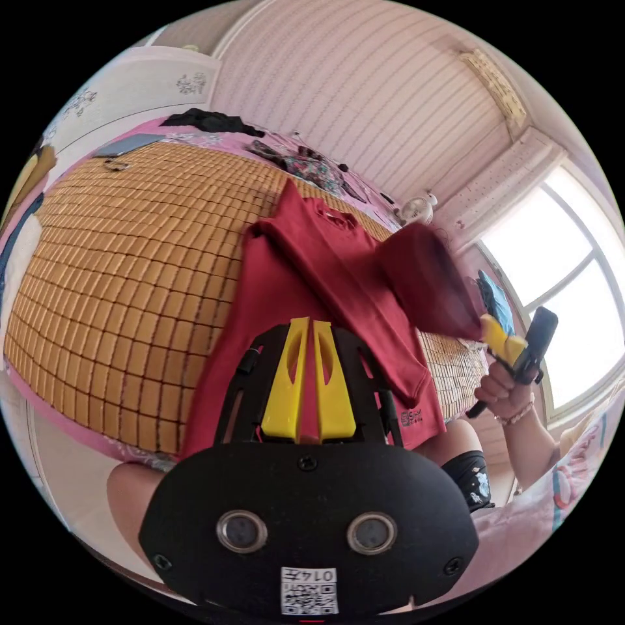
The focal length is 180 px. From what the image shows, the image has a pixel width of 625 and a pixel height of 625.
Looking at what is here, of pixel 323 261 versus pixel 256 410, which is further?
pixel 323 261

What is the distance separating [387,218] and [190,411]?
1.272 metres

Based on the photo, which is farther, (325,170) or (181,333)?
(325,170)

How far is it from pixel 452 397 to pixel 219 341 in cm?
66.4

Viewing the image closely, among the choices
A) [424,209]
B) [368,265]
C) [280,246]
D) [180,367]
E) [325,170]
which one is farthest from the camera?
[424,209]

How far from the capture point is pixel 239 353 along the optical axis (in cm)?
21.8

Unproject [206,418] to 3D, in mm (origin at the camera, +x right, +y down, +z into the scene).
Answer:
(-124, 114, 167)

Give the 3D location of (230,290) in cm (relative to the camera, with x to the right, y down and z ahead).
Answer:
(-13.0, -4.2, 26.1)

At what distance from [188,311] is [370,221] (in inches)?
33.31

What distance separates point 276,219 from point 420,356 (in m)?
0.485

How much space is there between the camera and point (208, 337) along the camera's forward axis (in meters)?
0.216

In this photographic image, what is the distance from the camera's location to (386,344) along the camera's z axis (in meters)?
0.386

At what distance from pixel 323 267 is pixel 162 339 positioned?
12.75 inches

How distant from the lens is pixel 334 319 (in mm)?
331

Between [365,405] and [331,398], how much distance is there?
1.4cm

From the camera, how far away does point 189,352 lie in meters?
0.195

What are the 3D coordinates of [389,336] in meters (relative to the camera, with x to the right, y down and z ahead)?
(0.169, 0.041, 0.399)

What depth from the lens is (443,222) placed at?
1.731 metres

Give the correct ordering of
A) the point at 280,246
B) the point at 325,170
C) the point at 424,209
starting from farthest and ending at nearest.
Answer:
1. the point at 424,209
2. the point at 325,170
3. the point at 280,246

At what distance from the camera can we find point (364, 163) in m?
1.451

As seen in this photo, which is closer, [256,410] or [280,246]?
[256,410]

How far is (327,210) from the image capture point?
1.849 ft

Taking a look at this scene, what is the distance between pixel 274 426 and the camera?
0.201 feet
